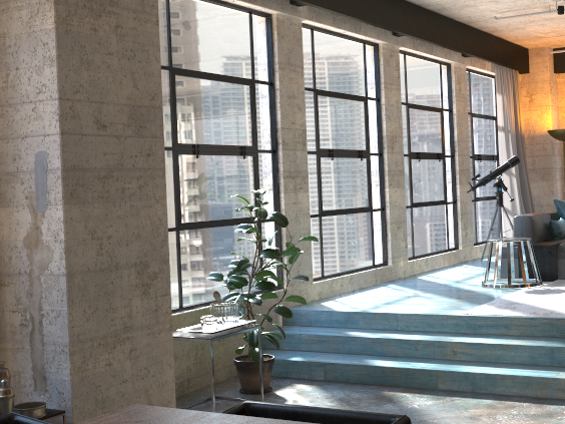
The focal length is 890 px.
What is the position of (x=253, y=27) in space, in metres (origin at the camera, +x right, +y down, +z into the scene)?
(-0.25, -1.65, 7.95)

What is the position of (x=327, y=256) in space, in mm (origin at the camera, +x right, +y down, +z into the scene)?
(452, 444, 8970)

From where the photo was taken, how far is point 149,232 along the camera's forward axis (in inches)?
225

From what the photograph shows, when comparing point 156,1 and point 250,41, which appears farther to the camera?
point 250,41

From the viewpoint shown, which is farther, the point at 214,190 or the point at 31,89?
the point at 214,190

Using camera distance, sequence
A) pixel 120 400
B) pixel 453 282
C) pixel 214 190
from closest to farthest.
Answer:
1. pixel 120 400
2. pixel 214 190
3. pixel 453 282

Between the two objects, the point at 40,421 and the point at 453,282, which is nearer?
the point at 40,421

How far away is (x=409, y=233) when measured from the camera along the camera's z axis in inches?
421

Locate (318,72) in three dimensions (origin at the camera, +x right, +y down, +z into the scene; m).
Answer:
(0.36, -1.40, 8.91)

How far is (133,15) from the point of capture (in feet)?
18.5

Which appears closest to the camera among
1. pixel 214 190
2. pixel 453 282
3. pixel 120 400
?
pixel 120 400

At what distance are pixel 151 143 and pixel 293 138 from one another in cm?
275

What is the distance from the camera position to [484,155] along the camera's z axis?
42.8 feet

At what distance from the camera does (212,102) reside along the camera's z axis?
24.3 feet

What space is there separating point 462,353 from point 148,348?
8.22ft

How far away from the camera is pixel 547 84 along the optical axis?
46.1 feet

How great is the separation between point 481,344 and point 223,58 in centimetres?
317

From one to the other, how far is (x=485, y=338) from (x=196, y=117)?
289 centimetres

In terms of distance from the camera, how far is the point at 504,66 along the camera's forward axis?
13.3m

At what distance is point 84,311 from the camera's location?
17.1ft

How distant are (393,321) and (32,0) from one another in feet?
13.0

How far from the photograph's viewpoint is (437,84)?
1159cm

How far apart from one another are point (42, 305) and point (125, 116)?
125cm
